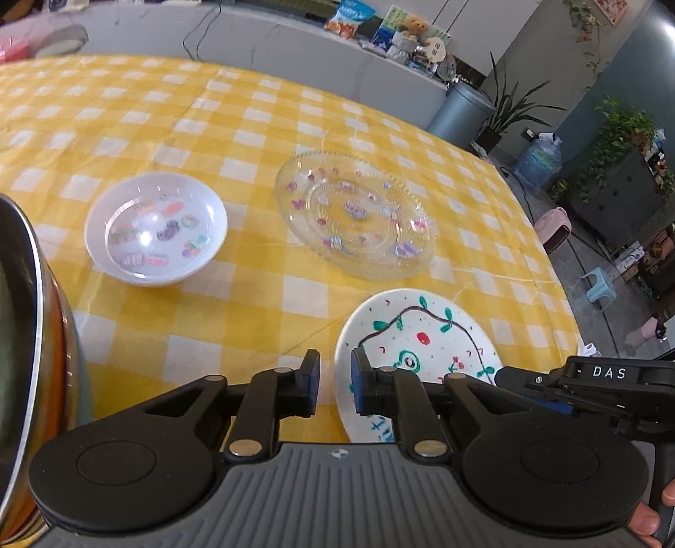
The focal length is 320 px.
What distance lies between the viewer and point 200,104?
0.924ft

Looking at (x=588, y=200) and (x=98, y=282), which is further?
(x=588, y=200)

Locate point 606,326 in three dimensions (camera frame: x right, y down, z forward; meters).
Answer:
(1.663, 0.280, 1.405)

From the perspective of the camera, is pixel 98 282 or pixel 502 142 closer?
pixel 98 282

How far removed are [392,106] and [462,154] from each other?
1201mm

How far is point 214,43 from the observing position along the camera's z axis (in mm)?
1096

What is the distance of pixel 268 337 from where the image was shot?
6.94 inches

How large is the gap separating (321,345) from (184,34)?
163.7cm

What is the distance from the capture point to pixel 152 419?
0.206ft

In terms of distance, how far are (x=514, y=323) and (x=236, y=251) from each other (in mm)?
264

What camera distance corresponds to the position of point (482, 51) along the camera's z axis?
1344 millimetres

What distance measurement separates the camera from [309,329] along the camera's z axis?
190mm

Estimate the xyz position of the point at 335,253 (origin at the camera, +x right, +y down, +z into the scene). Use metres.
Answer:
(-0.002, -0.021, 0.232)

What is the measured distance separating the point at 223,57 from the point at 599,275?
236.5 centimetres

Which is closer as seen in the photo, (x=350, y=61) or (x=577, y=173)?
(x=350, y=61)

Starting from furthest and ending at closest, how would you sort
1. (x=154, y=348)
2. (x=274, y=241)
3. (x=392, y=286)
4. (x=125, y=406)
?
(x=392, y=286) → (x=274, y=241) → (x=154, y=348) → (x=125, y=406)

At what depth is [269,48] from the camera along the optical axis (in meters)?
1.17

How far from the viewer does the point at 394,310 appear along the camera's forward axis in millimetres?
200

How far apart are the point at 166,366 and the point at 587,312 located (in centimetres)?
190.1

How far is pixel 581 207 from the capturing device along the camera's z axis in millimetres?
1977

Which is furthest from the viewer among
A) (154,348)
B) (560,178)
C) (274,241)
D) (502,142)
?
(560,178)

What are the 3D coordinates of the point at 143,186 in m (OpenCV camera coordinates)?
(-0.138, -0.067, 0.185)

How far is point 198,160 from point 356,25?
160.0cm
